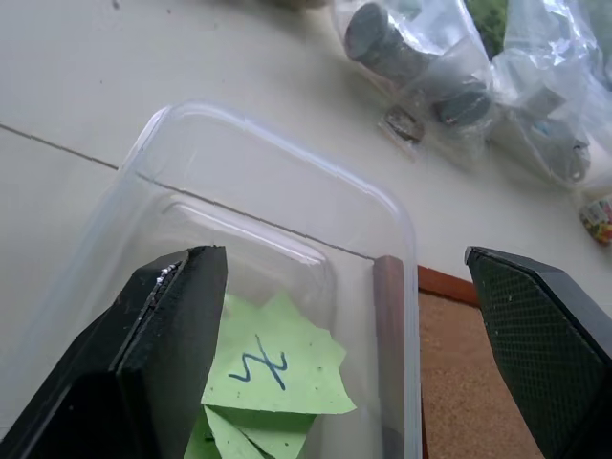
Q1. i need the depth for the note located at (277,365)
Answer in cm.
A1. 16.8 centimeters

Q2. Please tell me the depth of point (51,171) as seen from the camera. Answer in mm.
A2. 172 millimeters

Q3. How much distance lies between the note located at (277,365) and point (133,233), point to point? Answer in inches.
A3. 3.5 inches

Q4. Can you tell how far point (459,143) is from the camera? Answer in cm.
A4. 37.5 centimeters

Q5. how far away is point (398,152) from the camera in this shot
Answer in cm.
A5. 33.0 centimeters

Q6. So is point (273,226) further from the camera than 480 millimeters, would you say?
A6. no

